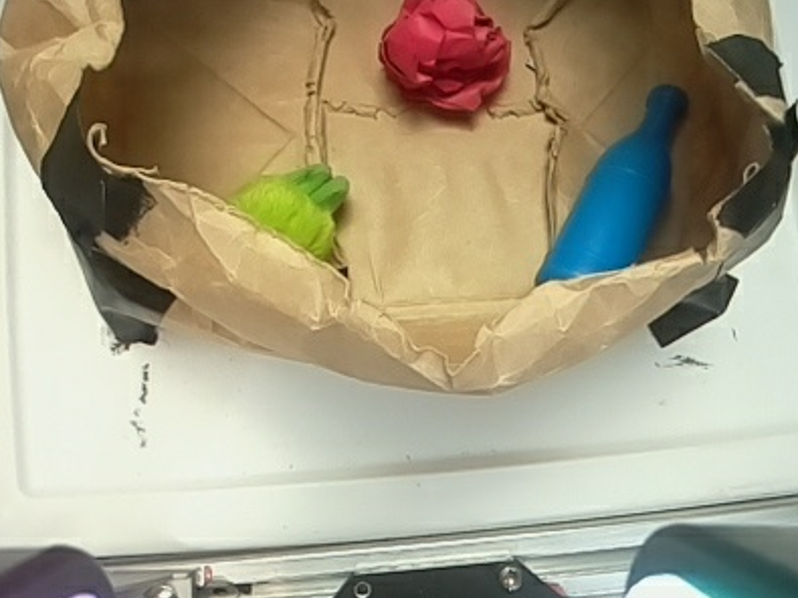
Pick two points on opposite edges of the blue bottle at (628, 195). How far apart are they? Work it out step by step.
Physical size ≈ 3.2 cm
Endpoints: (591, 176), (663, 213)
Size in the image = √((663 - 591)² + (213 - 176)²) = 81 px
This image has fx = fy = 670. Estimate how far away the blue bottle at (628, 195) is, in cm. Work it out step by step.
Distance from the camera = focal length · physical size / size in the image = 670 · 3.2 / 81 = 26.5 cm
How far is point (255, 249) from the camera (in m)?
0.175
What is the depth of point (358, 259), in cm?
29.4
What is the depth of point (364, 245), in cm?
29.5
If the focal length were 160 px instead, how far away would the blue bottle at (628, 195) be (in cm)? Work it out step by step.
Distance from the camera = focal length · physical size / size in the image = 160 · 3.2 / 81 = 6.3 cm
